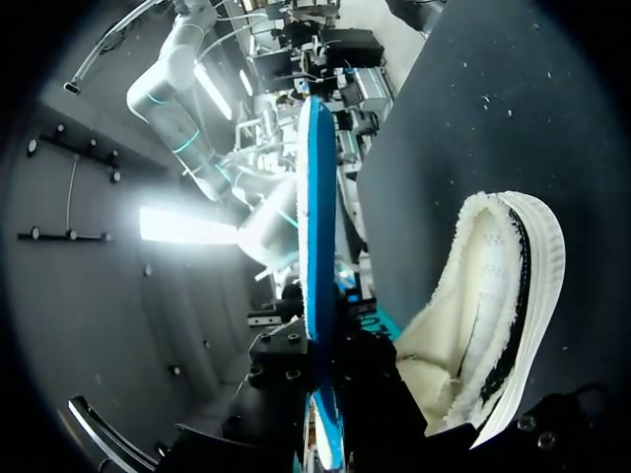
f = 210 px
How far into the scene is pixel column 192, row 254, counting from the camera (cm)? Roughly 284.3 cm from the viewpoint.
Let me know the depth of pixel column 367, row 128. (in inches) 76.3 in.
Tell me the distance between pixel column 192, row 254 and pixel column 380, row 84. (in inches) roughly 131.3 in
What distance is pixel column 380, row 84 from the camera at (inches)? It's roughly 55.1 in from the lens.
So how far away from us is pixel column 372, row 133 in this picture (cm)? It's 202.8 cm away.
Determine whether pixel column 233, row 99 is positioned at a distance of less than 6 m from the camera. yes
